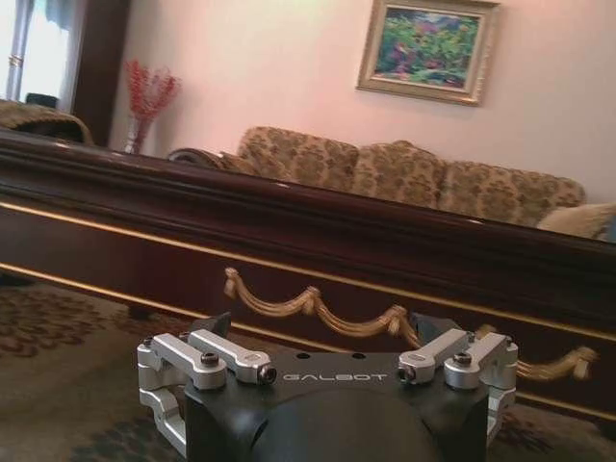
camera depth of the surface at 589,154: 2.290 metres
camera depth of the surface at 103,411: 0.762 metres
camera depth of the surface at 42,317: 1.141 metres
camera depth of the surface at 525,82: 2.345 metres
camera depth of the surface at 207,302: 0.502 metres
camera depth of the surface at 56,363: 0.899 metres
